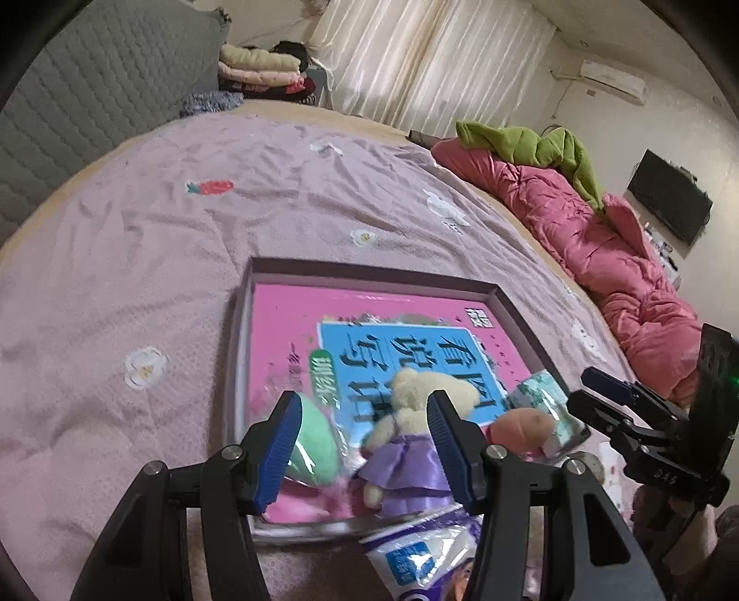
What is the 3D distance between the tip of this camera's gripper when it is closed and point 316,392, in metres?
0.077

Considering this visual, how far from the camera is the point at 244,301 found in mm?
211

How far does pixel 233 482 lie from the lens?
63 mm

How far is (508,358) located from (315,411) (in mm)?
236

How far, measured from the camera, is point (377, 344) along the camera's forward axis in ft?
0.814

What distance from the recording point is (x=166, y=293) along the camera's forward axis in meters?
0.200

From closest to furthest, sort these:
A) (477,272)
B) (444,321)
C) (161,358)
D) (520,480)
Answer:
1. (520,480)
2. (161,358)
3. (444,321)
4. (477,272)

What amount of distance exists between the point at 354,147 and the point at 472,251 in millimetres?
472

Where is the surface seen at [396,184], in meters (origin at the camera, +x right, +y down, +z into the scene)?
(0.061, -0.288, 0.535)

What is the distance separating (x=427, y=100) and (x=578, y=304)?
8.525 feet

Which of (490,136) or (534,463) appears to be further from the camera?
(490,136)

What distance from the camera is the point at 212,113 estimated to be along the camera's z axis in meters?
0.599

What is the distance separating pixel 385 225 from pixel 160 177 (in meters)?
0.366

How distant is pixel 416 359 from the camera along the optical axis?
9.78 inches

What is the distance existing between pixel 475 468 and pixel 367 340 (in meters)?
0.182

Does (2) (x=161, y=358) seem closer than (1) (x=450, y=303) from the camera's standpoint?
Yes

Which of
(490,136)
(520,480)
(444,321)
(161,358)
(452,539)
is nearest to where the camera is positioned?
(520,480)

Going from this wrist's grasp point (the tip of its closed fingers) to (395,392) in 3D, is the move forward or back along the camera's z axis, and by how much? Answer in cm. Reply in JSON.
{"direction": "forward", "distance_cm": 5.6}

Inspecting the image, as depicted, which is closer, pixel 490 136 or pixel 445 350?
pixel 445 350

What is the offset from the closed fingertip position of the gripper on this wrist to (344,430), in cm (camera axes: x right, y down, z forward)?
(-1.5, 3.8, 5.2)

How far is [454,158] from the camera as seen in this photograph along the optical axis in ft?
2.893

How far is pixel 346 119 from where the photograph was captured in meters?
1.126

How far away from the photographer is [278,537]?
0.102 meters

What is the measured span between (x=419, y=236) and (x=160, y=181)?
40.5cm

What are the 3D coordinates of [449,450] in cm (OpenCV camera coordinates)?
(2.8, 4.3, 8.6)

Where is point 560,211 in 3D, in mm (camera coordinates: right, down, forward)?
(635, -365, 715)

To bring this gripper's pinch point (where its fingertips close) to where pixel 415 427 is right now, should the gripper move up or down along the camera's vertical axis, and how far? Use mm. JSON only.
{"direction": "down", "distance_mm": 28}
